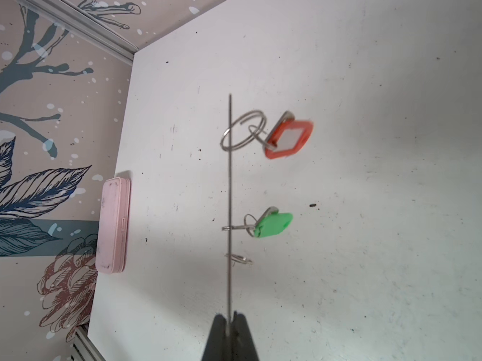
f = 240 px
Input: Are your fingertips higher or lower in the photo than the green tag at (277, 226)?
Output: lower
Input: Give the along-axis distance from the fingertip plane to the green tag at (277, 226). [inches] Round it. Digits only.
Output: 7
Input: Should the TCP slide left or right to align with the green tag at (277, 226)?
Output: right
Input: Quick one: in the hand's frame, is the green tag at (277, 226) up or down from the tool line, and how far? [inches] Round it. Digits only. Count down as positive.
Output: 3
